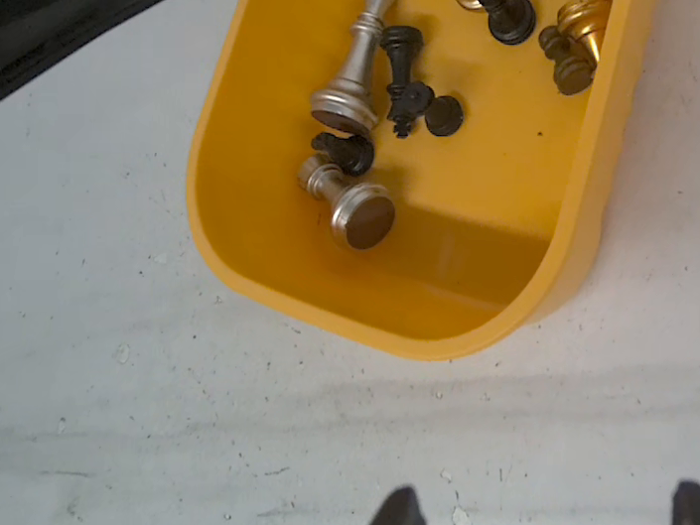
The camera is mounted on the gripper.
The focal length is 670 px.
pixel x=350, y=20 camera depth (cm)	31.2
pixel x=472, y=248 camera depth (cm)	27.4
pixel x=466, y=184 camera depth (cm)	27.9
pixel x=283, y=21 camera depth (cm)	29.2
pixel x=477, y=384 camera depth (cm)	27.0
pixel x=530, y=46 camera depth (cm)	26.8
